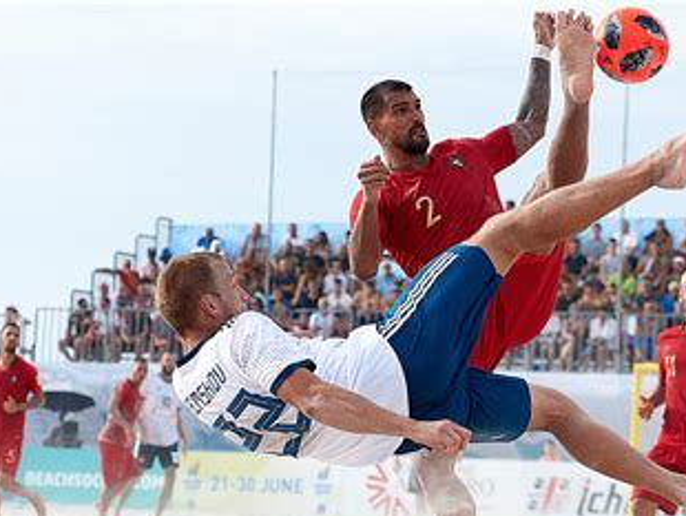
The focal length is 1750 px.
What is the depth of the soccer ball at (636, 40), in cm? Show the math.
Opposite edges: (631, 6), (631, 84)
Real size ≈ 30.3 cm
Apparent size = 84 - 6 = 78 px
Distance = focal length · real size / apparent size = 1750 · 30.3 / 78 = 679.8 cm
